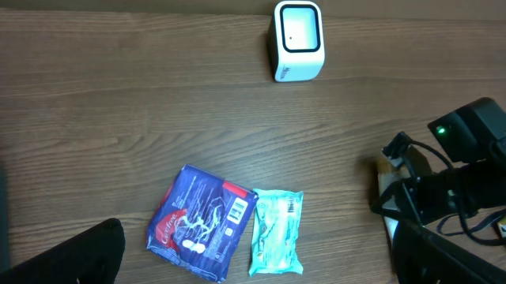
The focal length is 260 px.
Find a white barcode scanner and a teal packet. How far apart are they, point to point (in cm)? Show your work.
White barcode scanner: at (296, 28), depth: about 44.9 cm
Teal packet: at (278, 209), depth: about 40.1 cm
Difference across the image: about 30.7 cm
Depth difference = 44.9 - 40.1 = 4.8 cm
Straight-line distance = sqrt(difference across the image^2 + depth difference^2) = sqrt(30.7^2 + 4.8^2) = 31.1 cm
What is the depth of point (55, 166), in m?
0.386
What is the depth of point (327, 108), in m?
0.503
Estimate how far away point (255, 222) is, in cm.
40.4
